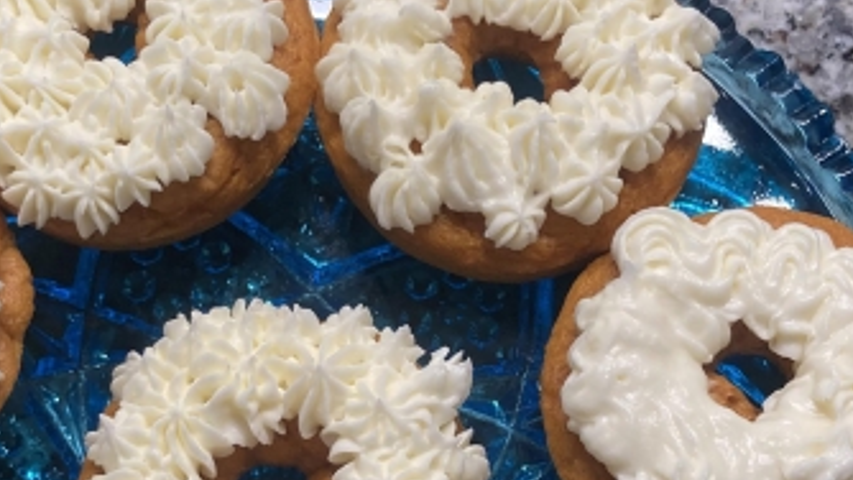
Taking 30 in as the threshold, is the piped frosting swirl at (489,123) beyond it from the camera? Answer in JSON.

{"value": false}

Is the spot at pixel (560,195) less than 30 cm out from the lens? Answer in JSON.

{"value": false}

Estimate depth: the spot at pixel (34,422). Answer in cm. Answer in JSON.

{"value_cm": 51.5}

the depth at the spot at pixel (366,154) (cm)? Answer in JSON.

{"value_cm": 51.1}

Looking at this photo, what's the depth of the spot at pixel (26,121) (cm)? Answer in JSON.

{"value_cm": 50.7}

